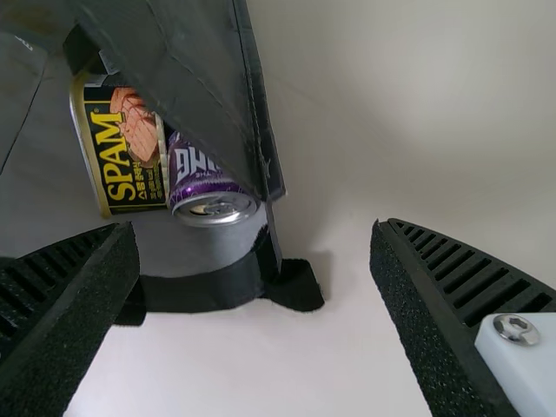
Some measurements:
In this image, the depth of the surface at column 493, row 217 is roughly 0.175 metres.
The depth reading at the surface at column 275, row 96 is 0.259 metres.
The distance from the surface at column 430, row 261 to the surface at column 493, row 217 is 0.112 metres.
